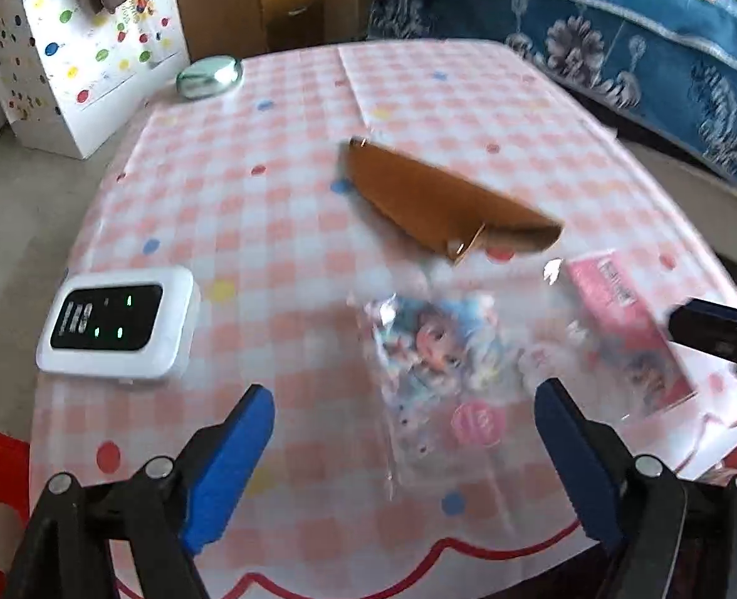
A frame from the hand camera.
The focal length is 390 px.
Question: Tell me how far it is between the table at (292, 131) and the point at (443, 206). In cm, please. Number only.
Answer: 13.9

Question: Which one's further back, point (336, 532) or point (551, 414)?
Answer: point (336, 532)

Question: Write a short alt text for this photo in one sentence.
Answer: A gripper with blue pads reaches over a checked tablecloth holding a clear cartoon packet, a brown folded item and a white device.

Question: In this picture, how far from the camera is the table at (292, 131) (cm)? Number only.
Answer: 26.1

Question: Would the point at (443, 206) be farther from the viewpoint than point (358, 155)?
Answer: No.

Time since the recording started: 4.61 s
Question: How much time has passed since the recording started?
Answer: 4.61 s

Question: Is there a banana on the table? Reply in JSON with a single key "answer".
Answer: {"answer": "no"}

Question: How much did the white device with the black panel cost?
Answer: The photo doesn't show its price, so I can't tell.

